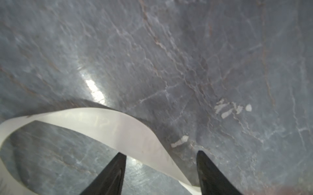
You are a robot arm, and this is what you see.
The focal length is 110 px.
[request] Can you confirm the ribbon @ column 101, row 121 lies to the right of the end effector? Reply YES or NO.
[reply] NO
